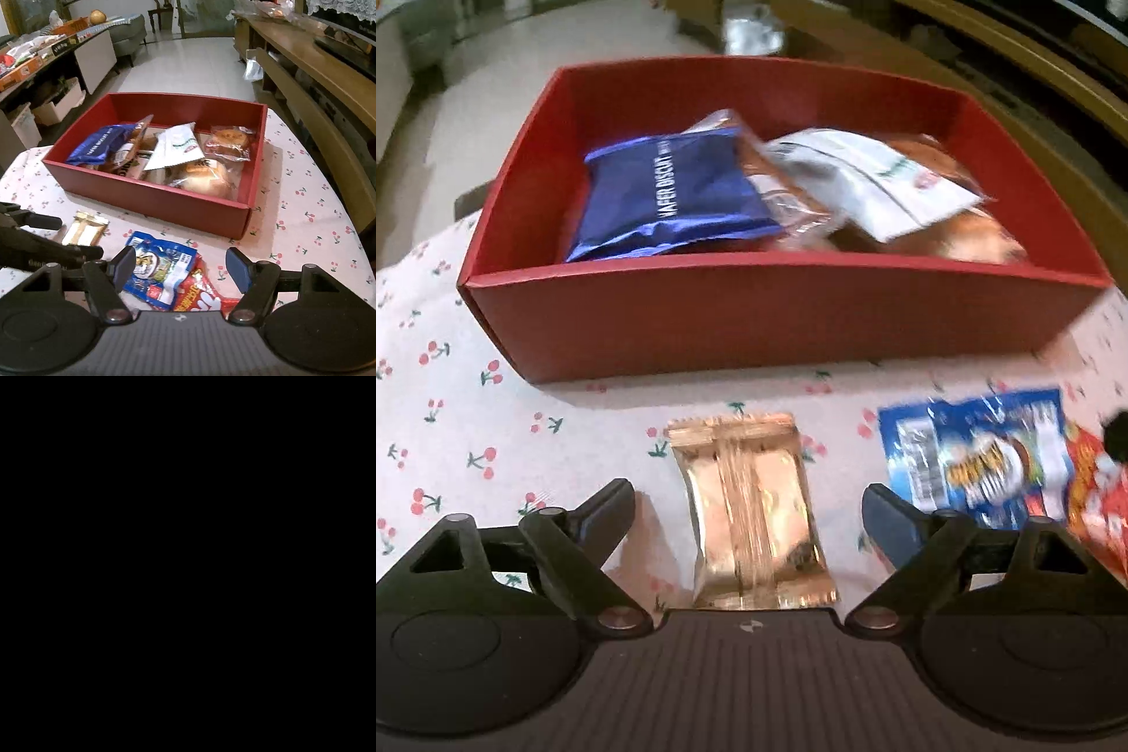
Please report the distance between the lens and the red bag at column 201, row 295. Answer in m.
0.179
Of the two, the gold packet at column 86, row 231 and the cluttered sideboard at column 19, row 67, which one is farther back?
cluttered sideboard
How far from the camera would you say the blue snack bag at column 161, row 269 is? Answer in m.
0.202
what is distance of the cloth-covered table at column 308, row 231 to the camera
Answer in m.
0.233
